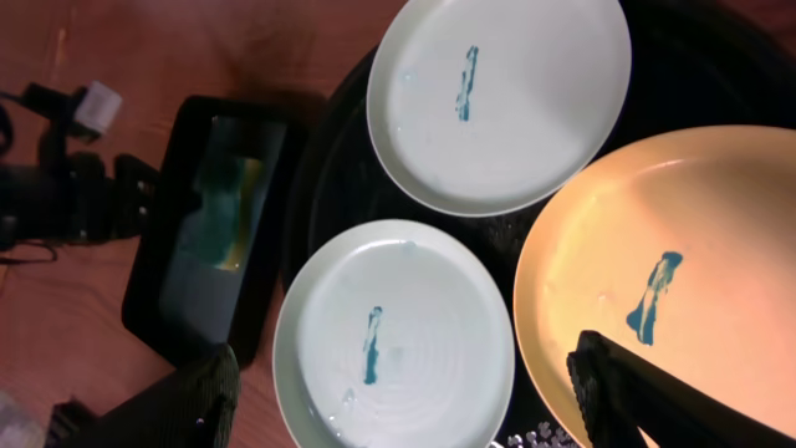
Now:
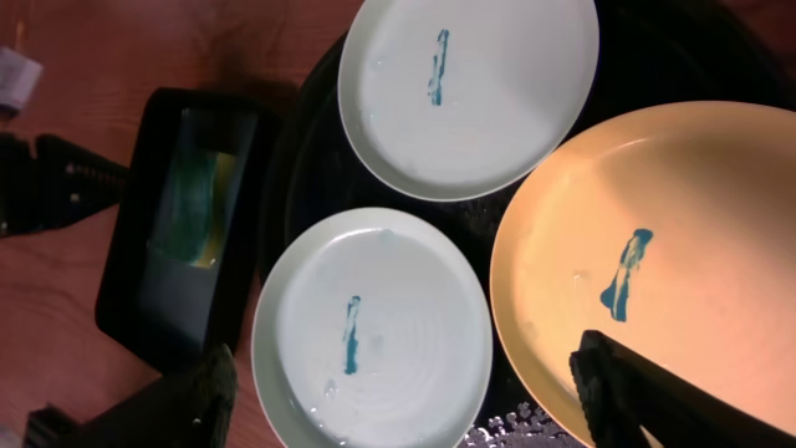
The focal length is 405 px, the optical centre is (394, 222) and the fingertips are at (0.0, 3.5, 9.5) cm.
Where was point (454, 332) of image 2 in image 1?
[476, 347]
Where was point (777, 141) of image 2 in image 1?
out of view
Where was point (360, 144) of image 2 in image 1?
[386, 156]
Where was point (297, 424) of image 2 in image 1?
[316, 433]
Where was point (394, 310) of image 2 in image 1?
[416, 322]
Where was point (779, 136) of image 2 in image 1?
out of view
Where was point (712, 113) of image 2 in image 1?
[750, 137]
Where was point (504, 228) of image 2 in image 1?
[529, 245]
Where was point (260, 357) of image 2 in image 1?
[281, 364]
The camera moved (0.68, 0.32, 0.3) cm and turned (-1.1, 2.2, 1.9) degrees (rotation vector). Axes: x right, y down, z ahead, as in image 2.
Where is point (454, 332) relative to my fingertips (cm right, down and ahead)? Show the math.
Match in image 1: (476, 347)
Lens distortion: small
With the camera's turn undone = (476, 347) rotated by (1.1, -2.2, -1.9) degrees = (463, 335)
Parallax in x = 463 - 454 = 9 px, too small to triangulate
Depth by eye ≈ 27.4 cm
Right of the camera = (x - centre x) * depth / focal length = (454 - 394) * 27.4 / 405 = 4.1 cm
Down from the camera = (y - centre y) * depth / focal length = (332 - 222) * 27.4 / 405 = 7.4 cm
From the fingertips = (right, down, depth) - fingertips = (4.1, 7.4, 27.4) - (0.0, 3.5, 9.5) = (4.1, 3.9, 17.9) cm
Between the fingers? no
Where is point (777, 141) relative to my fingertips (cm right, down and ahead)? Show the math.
Match in image 1: out of view, so can't triangulate
Depth by eye ≈ 19.3 cm
Right of the camera ≈ 18.5 cm
Down from the camera ≈ -3.9 cm
From the fingertips = (right, down, depth) - fingertips = (18.5, -3.9, 19.3) - (0.0, 3.5, 9.5) = (18.5, -7.4, 9.8) cm
Between the fingers? no
